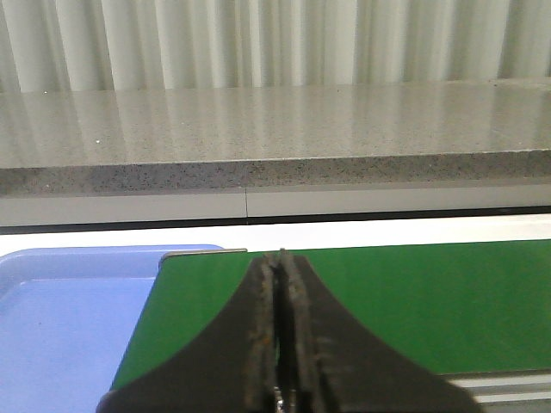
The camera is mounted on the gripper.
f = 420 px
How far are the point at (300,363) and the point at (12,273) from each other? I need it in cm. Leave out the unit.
47.9

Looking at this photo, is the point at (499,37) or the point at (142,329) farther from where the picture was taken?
point at (499,37)

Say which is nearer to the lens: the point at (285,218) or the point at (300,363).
point at (300,363)

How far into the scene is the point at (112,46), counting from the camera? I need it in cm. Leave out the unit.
99.7

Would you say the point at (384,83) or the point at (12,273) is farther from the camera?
point at (384,83)

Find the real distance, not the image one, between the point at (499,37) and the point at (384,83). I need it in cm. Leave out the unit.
30.0

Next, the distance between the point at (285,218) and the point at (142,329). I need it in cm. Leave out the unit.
31.2

